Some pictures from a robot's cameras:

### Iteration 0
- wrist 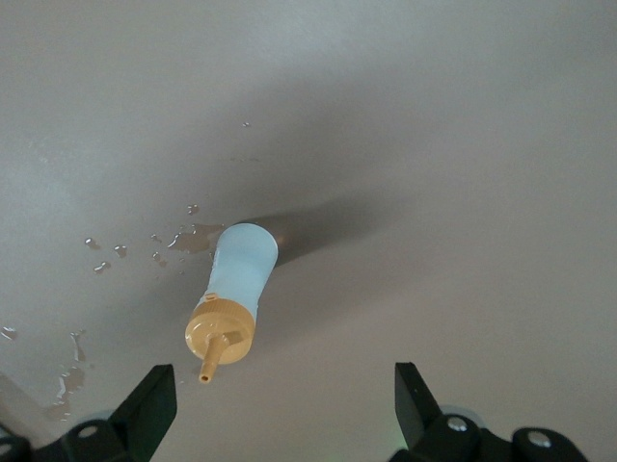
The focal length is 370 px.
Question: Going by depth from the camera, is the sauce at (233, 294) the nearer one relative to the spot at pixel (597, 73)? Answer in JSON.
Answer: {"estimate": true}

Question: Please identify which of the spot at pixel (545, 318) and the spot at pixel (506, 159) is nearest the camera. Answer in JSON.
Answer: {"estimate": "spot at pixel (506, 159)"}

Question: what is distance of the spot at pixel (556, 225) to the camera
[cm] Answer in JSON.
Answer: {"estimate_cm": 43.3}

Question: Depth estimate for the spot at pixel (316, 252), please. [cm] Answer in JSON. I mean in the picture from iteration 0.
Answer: {"estimate_cm": 44.6}


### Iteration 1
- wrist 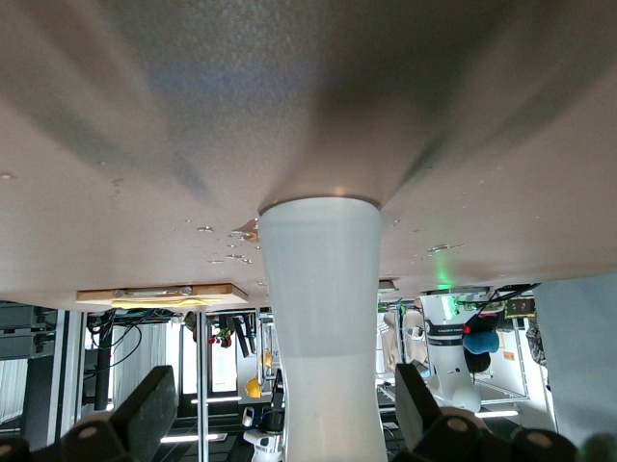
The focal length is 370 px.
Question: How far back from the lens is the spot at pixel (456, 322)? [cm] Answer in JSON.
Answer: {"estimate_cm": 126.0}

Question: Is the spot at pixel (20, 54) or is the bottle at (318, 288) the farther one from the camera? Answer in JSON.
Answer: {"estimate": "bottle at (318, 288)"}

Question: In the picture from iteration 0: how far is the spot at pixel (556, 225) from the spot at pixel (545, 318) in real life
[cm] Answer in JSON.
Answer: {"estimate_cm": 13.5}


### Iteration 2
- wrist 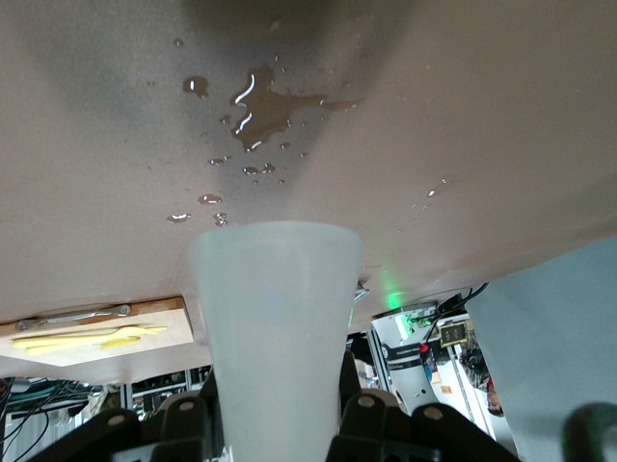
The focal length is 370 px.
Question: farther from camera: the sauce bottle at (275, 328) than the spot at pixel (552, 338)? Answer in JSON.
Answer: {"estimate": false}

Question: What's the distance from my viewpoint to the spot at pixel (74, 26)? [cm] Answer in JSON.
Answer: {"estimate_cm": 12.6}

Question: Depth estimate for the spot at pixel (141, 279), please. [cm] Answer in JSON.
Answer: {"estimate_cm": 38.8}


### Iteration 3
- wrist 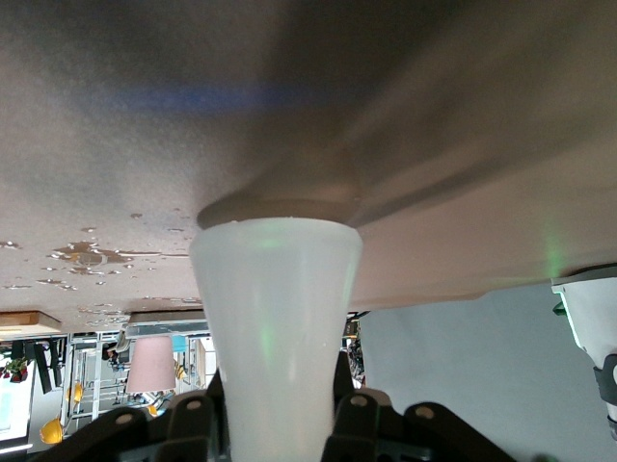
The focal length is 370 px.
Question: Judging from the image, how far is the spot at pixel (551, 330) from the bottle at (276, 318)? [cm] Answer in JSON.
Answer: {"estimate_cm": 146.4}

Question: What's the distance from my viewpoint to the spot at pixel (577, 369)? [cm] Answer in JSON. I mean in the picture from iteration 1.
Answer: {"estimate_cm": 174.1}

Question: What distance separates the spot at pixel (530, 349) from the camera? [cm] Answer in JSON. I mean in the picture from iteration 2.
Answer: {"estimate_cm": 172.7}

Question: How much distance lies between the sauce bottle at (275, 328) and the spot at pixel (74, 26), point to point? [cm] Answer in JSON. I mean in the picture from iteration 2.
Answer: {"estimate_cm": 12.3}

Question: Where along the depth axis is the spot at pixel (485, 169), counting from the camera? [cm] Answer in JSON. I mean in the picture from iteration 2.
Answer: {"estimate_cm": 31.8}

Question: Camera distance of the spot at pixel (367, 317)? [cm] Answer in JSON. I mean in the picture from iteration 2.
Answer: {"estimate_cm": 125.2}

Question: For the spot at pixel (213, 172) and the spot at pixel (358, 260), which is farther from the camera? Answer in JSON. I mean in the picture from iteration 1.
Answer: {"estimate": "spot at pixel (358, 260)"}

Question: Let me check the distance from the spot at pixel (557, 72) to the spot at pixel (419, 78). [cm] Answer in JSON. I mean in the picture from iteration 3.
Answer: {"estimate_cm": 2.6}

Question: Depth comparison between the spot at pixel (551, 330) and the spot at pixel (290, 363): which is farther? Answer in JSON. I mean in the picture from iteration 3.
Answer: {"estimate": "spot at pixel (551, 330)"}

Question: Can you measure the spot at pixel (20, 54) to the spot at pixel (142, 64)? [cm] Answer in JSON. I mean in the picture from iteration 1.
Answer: {"estimate_cm": 2.4}

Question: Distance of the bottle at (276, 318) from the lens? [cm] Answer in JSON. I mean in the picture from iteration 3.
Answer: {"estimate_cm": 11.4}

